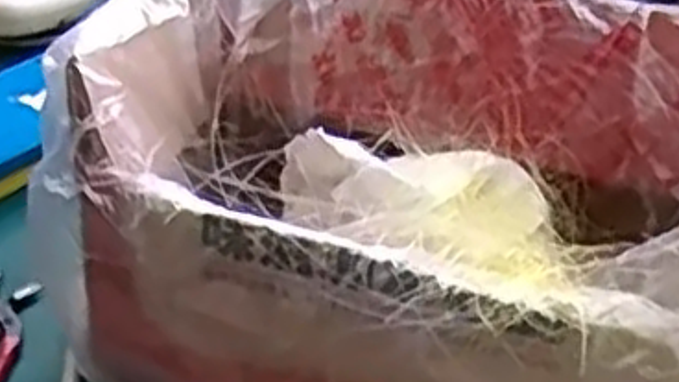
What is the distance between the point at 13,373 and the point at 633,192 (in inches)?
11.89

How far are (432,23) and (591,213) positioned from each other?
116 millimetres

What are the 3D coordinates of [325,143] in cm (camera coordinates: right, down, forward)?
(-0.7, -2.2, 53.4)

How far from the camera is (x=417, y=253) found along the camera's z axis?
44.1cm

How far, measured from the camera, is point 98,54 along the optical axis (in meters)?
0.454

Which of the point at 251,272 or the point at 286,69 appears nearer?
the point at 251,272

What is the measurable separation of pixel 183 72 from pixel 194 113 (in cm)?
2.5

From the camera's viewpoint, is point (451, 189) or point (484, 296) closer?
point (484, 296)

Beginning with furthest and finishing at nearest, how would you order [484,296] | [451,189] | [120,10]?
1. [451,189]
2. [120,10]
3. [484,296]

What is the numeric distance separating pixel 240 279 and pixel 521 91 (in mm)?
164

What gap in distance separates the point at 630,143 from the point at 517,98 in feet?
0.180

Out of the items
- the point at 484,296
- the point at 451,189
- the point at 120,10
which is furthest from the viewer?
the point at 451,189

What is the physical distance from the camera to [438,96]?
537 mm

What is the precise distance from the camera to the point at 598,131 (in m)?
0.534

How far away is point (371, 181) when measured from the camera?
20.78 inches

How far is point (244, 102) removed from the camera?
0.567 metres

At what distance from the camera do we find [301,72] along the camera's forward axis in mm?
558

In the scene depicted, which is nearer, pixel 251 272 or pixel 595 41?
pixel 251 272

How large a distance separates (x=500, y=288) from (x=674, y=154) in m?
0.136

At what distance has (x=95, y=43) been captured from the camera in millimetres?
454

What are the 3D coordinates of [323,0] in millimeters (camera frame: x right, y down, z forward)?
(-8, -90, 543)

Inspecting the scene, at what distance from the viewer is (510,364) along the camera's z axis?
42.6 cm

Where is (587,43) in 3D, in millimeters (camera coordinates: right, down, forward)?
(114, -68, 532)
